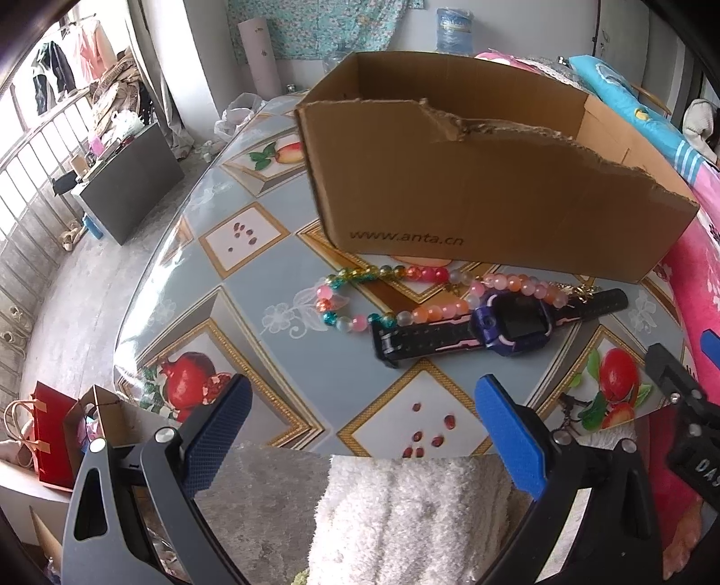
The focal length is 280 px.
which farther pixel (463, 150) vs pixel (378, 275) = pixel (378, 275)
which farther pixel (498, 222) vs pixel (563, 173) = pixel (498, 222)
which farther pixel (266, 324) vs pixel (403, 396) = pixel (266, 324)
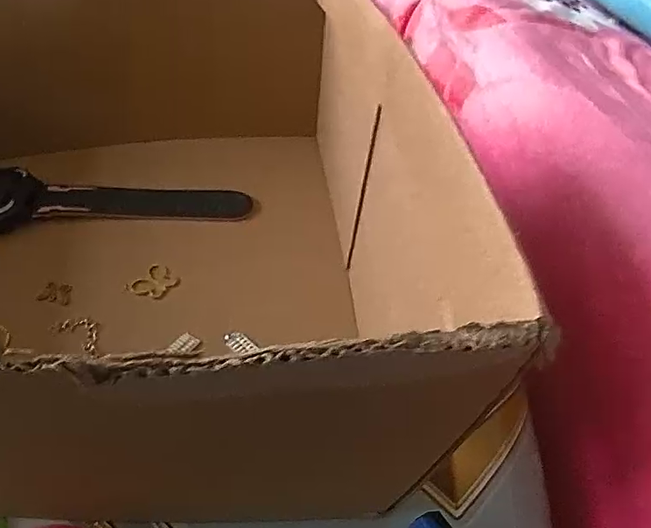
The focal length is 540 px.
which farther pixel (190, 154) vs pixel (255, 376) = pixel (190, 154)
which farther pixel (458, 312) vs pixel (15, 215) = pixel (15, 215)
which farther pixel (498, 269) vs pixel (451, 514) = pixel (451, 514)
